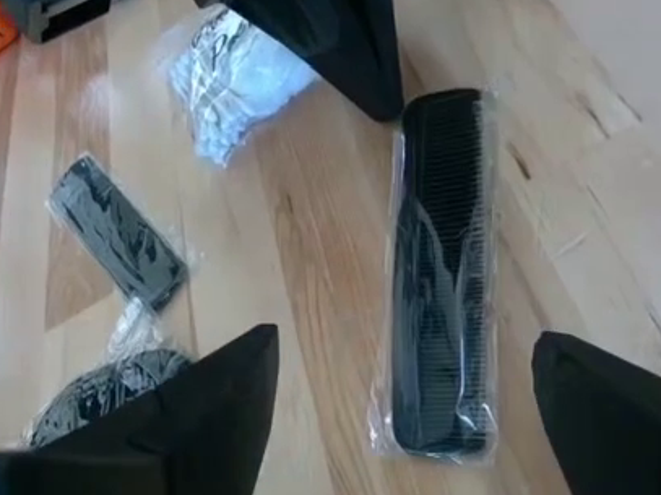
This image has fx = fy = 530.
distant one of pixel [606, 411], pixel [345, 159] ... pixel [345, 159]
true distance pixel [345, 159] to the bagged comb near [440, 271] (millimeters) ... 65
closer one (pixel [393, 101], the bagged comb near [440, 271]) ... bagged comb near [440, 271]
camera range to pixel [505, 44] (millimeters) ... 193
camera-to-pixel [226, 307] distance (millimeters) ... 209
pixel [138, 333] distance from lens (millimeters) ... 225
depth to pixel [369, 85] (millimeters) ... 192
